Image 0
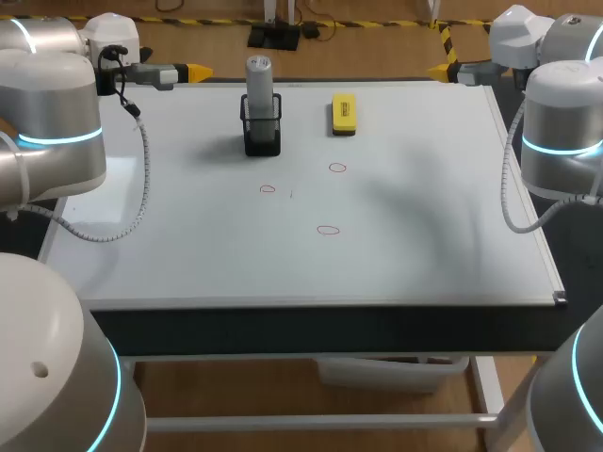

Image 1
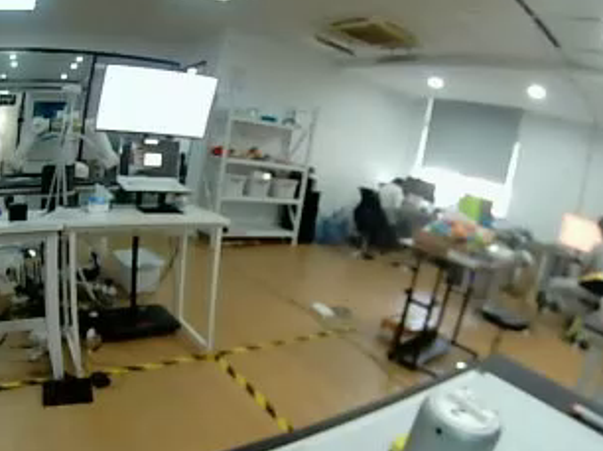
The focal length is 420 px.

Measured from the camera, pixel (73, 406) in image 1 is 5ft away.
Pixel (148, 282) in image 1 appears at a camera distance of 9ft.
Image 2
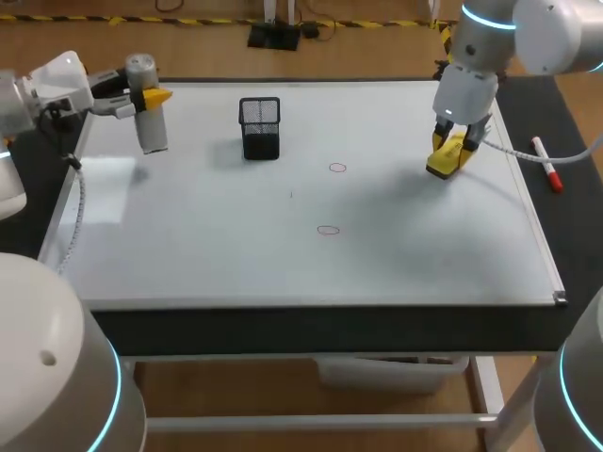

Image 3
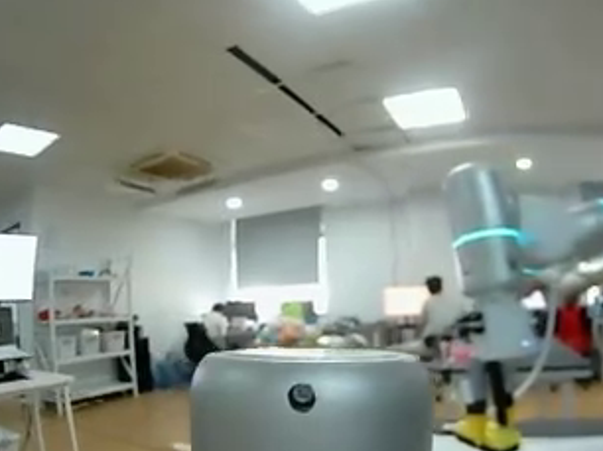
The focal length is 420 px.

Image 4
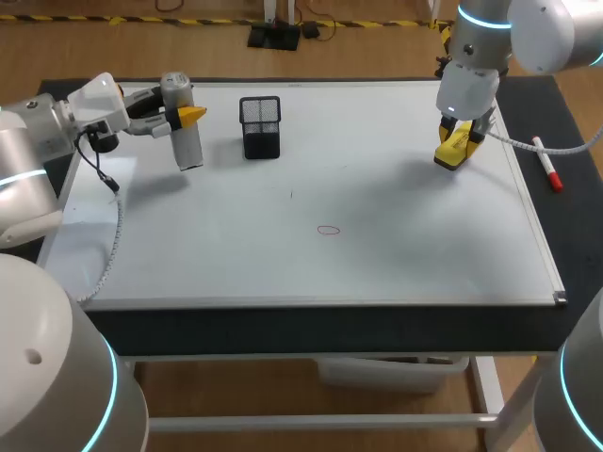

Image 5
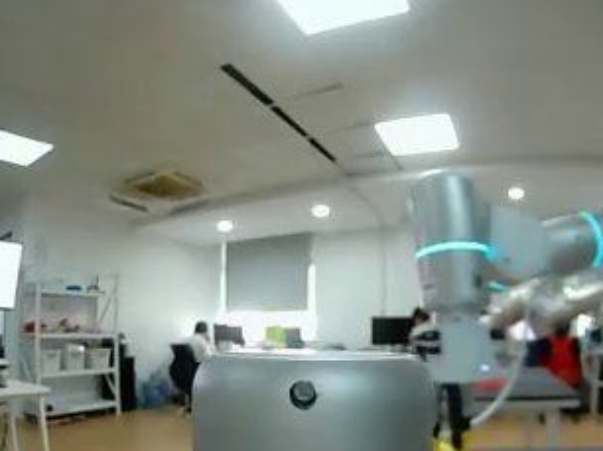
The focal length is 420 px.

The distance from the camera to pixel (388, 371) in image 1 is 7ft.
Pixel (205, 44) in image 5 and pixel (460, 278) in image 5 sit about 8ft from each other.
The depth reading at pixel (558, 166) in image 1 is 14ft.
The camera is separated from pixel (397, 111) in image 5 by 10ft.
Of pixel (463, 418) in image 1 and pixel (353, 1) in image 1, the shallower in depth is pixel (463, 418) in image 1.
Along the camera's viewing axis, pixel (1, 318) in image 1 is 7ft out.
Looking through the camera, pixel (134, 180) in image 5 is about 14ft away.
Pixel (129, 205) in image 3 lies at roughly 17ft from the camera.
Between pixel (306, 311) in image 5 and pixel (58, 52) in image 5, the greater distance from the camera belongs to pixel (306, 311) in image 5.
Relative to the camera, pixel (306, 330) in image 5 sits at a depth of 17ft.
